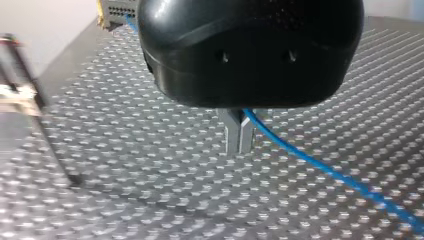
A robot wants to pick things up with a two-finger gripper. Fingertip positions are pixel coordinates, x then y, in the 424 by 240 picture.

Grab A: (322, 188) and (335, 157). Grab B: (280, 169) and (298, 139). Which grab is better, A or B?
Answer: B

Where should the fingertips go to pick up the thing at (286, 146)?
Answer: [[301, 169], [310, 151]]

